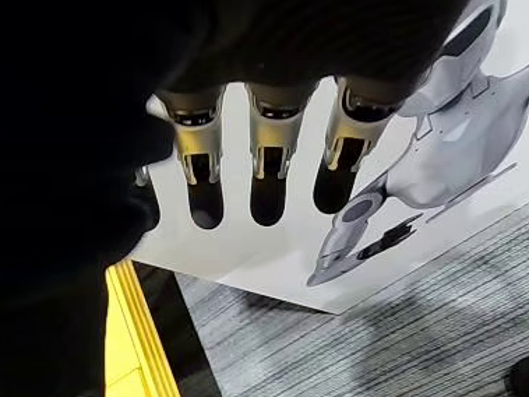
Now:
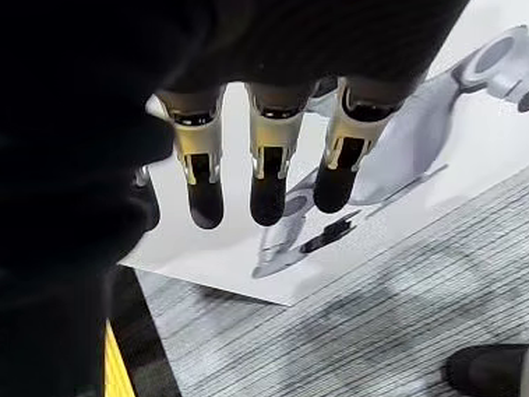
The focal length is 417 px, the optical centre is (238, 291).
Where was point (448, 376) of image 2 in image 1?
[513, 386]
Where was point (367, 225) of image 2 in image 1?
[428, 229]
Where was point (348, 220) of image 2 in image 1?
[408, 224]
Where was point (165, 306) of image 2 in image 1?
[208, 317]
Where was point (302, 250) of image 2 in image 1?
[359, 256]
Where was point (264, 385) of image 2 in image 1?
[312, 395]
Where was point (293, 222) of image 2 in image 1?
[355, 228]
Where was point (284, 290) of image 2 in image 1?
[333, 297]
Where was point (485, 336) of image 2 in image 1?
out of view
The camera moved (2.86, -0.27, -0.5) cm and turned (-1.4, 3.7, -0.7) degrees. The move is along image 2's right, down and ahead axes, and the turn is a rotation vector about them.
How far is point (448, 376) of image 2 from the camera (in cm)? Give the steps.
Same point in image 1: (513, 386)
Lens distortion: small
With the camera's turn undone = (513, 386) rotated by (1.4, -3.7, 0.7) degrees = (474, 375)
Parallax in x = 474 − 448 = 26 px
Pixels from centre = 474 − 238 = 236 px
Depth = (focal length × move right − pixels from centre × move ahead) / parallax = (417 × 2.86 − 236 × (-0.5)) / 26 = (1192.62 − (-118)) / 26 = 1310.62 / 26 = 50.4 cm
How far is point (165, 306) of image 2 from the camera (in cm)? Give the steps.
Same point in image 1: (208, 317)
Lens distortion: small
With the camera's turn undone = (208, 317) rotated by (1.4, -3.7, 0.7) degrees = (181, 306)
Parallax in x = 181 − 165 = 16 px
Pixels from centre = 181 − 238 = -57 px
Depth = (focal length × move right − pixels from centre × move ahead) / parallax = (417 × 2.86 − (-57) × (-0.5)) / 16 = (1192.62 − 28.5) / 16 = 1164.12 / 16 = 72.8 cm
